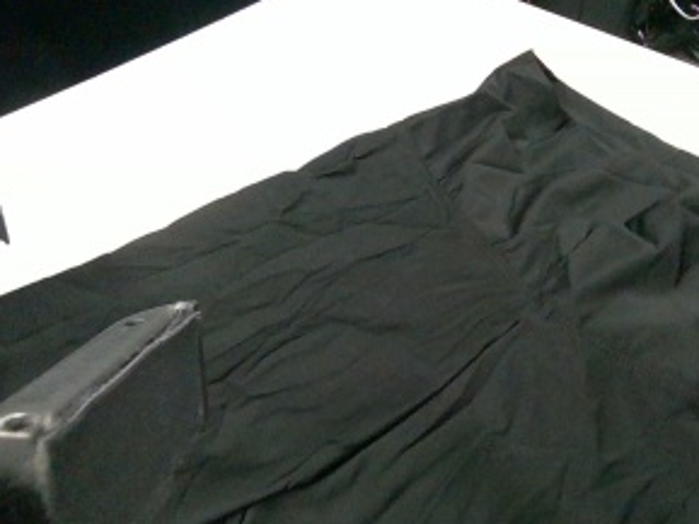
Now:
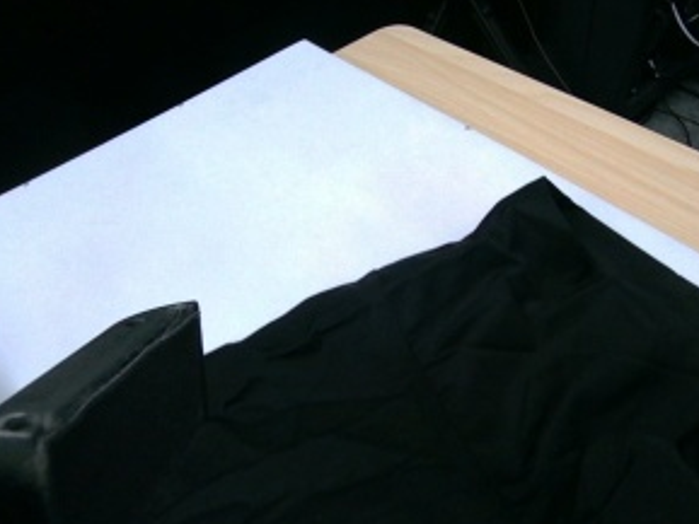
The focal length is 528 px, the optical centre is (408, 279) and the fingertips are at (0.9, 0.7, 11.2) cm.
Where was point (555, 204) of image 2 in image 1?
[541, 70]
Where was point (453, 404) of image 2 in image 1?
[460, 199]
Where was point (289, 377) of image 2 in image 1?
[334, 190]
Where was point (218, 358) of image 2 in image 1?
[276, 182]
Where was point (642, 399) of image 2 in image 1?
[601, 195]
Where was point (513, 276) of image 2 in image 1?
[507, 119]
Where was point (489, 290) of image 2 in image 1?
[488, 128]
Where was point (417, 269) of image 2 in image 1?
[432, 112]
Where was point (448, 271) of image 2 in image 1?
[457, 113]
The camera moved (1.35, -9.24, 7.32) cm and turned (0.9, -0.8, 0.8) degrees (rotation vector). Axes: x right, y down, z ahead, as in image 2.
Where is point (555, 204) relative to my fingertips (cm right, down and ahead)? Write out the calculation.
In image 1: (541, 70)
Lens distortion: small
Corrected for the turn = (541, 70) rotated by (-0.9, 0.8, -0.8) degrees = (545, 77)
Disparity in y = 77 − 204 = -127 px
Pixels from centre = 77 − 279 = -202 px
Depth = (focal length × move down − pixels from centre × move ahead) ÷ disparity = (528 × (-9.24) − (-202) × 7.32) ÷ (-127) = (-4878.72 − (-1478.64)) ÷ (-127) = -3400.08 ÷ (-127) = 26.8 cm
Right of the camera = (x − centre x) × depth ÷ focal length = (555 − 408) × 26.8 ÷ 528 = 7.5 cm
Down from the camera = (y − centre y) × depth ÷ focal length = (204 − 279) × 26.8 ÷ 528 = -3.8 cm
Offset = (right, down, depth) − fingertips = (7.5, -3.8, 26.8) − (0.9, 0.7, 11.2) = (6.6, -4.5, 15.6) cm
Between the fingers? no
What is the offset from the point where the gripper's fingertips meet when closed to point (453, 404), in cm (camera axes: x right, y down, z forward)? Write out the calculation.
In image 1: (460, 199)
Lens distortion: small
Corrected for the turn = (460, 199) rotated by (-0.9, 0.8, -0.8) degrees = (466, 207)
Disparity in y = 207 − 404 = -197 px
Pixels from centre = 207 − 279 = -72 px
Depth = (focal length × move down − pixels from centre × move ahead) ÷ disparity = (528 × (-9.24) − (-72) × 7.32) ÷ (-197) = (-4878.72 − (-527.04)) ÷ (-197) = -4351.68 ÷ (-197) = 22.1 cm
Right of the camera = (x − centre x) × depth ÷ focal length = (453 − 408) × 22.1 ÷ 528 = 1.9 cm
Down from the camera = (y − centre y) × depth ÷ focal length = (404 − 279) × 22.1 ÷ 528 = 5.2 cm
Offset = (right, down, depth) − fingertips = (1.9, 5.2, 22.1) − (0.9, 0.7, 11.2) = (1.0, 4.5, 10.9) cm
Between the fingers? no
